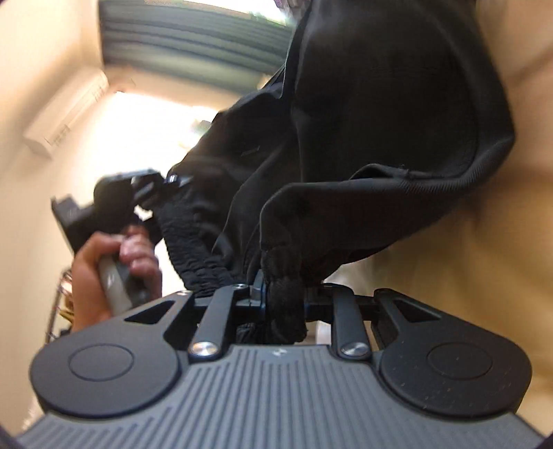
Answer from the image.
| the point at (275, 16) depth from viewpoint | 1.33 metres |
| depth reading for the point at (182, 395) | 0.04 metres |
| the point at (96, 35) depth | 1.37 metres |
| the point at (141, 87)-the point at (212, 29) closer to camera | the point at (212, 29) |
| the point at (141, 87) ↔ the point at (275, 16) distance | 1.20 metres |
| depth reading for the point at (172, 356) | 0.05 metres |
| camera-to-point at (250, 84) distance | 1.85 metres |
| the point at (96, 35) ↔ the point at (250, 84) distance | 1.53 metres |
